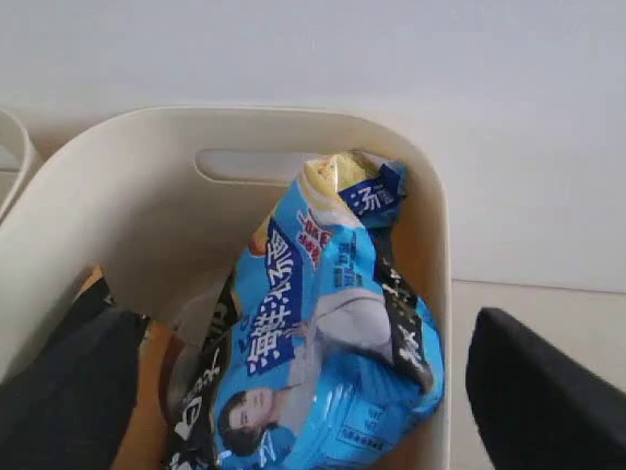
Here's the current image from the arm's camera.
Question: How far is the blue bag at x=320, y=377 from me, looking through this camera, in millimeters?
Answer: 161 millimeters

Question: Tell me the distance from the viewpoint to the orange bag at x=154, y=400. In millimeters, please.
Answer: 237 millimeters

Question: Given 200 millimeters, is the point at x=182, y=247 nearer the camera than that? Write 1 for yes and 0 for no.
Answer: 0

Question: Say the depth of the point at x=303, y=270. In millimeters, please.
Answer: 201 millimeters

